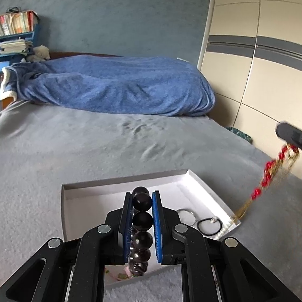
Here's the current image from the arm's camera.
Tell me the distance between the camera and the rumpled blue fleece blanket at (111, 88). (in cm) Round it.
87 centimeters

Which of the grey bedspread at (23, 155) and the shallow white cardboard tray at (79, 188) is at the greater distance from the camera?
The grey bedspread

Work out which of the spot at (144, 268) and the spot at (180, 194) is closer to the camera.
The spot at (144, 268)

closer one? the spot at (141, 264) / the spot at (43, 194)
The spot at (141, 264)

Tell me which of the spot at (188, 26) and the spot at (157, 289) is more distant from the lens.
The spot at (188, 26)

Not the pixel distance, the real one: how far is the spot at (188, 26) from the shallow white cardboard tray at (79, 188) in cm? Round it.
216 centimeters

